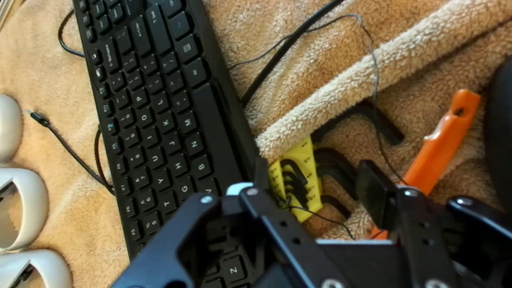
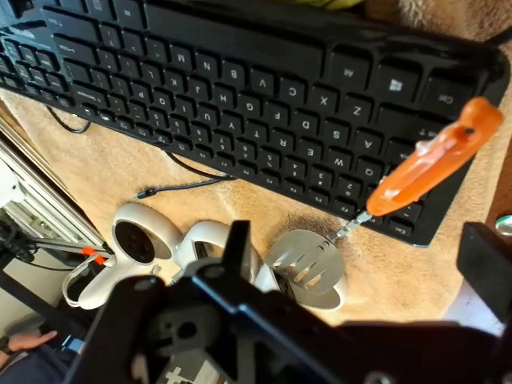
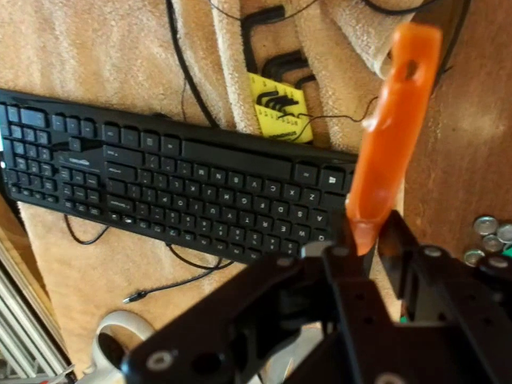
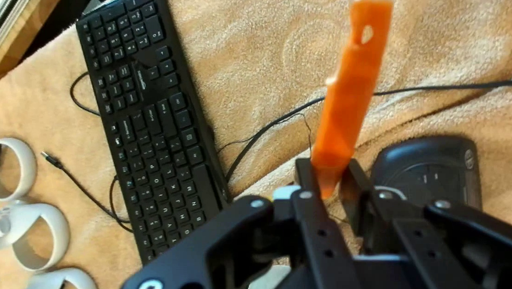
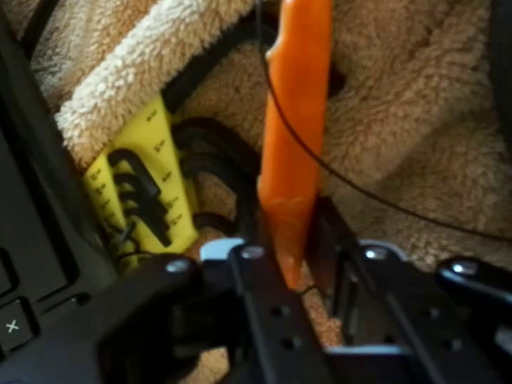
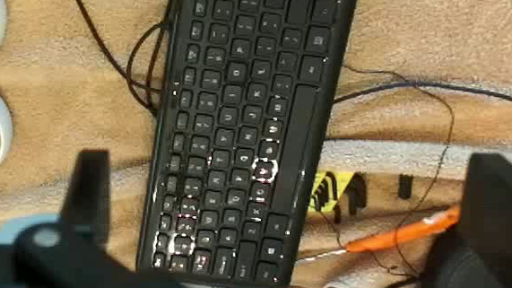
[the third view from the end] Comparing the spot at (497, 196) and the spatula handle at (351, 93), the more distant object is the spot at (497, 196).
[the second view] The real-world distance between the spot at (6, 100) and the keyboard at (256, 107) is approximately 349 millimetres.
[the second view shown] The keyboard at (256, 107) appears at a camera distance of 237 millimetres.
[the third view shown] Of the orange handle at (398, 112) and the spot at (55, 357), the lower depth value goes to the orange handle at (398, 112).
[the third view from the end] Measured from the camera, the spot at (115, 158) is 446 millimetres away.
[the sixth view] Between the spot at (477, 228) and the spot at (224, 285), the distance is 451 millimetres.
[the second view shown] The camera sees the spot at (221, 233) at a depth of 426 millimetres.
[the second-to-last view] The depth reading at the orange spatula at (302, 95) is 144 millimetres.
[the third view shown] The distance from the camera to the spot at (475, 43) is 295 millimetres.
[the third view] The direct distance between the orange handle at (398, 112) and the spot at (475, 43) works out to 239 millimetres.
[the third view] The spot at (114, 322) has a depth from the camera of 544 millimetres.
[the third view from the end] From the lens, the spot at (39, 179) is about 520 millimetres away.
